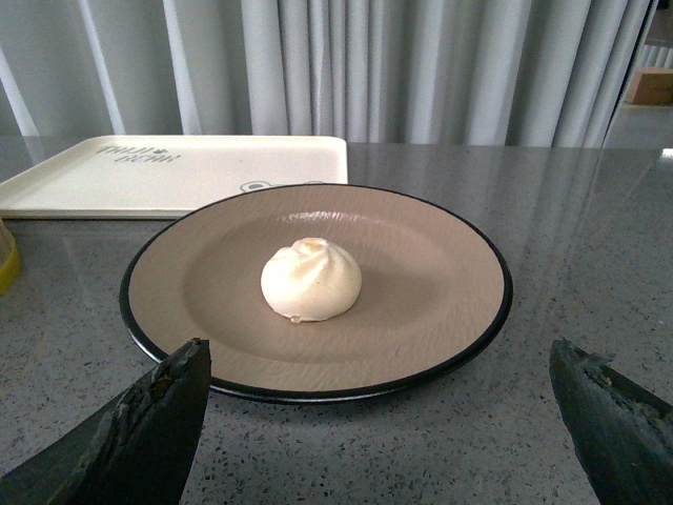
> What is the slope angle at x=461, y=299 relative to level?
26 deg
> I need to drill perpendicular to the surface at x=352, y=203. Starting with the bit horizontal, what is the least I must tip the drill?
49 deg
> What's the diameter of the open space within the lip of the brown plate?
0.20 m
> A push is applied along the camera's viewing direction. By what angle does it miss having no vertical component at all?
29 deg
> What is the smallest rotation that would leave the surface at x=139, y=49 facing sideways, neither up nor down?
2 deg
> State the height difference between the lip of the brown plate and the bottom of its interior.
0.04 m
